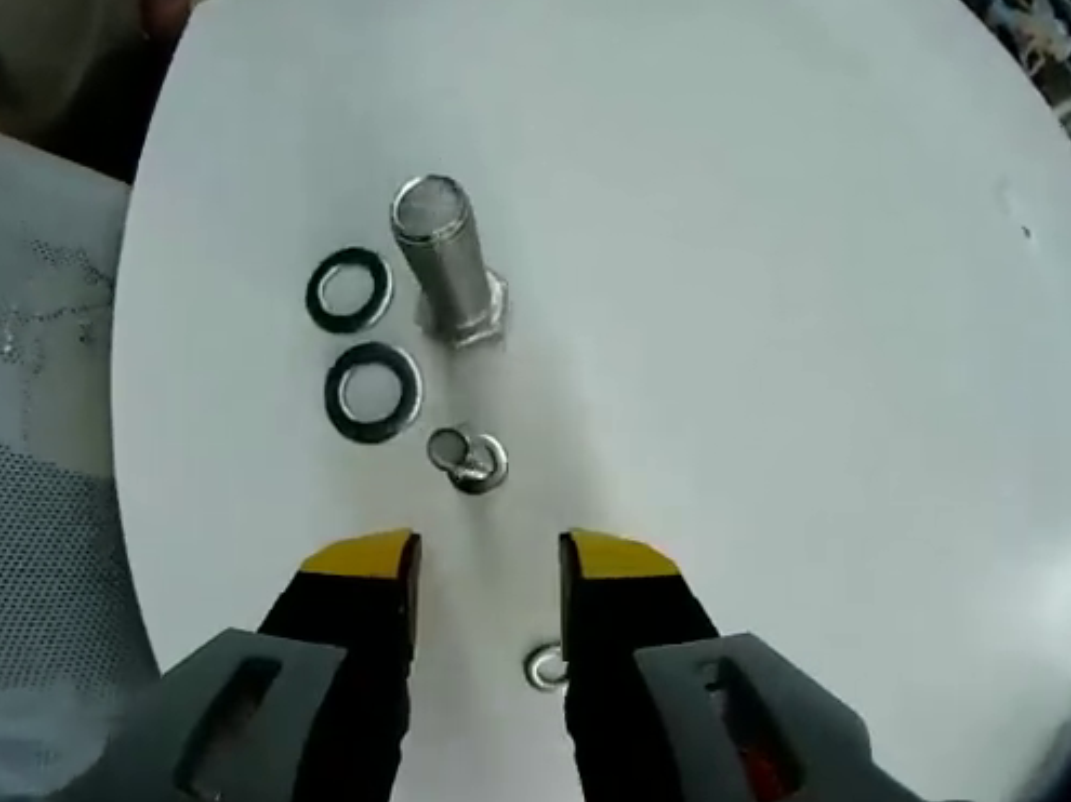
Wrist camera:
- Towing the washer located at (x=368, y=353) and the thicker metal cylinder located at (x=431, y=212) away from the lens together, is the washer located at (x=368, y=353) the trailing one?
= no
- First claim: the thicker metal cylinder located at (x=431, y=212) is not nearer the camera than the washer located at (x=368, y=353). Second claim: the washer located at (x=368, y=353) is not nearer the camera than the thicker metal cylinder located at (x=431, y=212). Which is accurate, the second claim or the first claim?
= the second claim
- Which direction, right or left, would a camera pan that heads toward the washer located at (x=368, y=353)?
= left
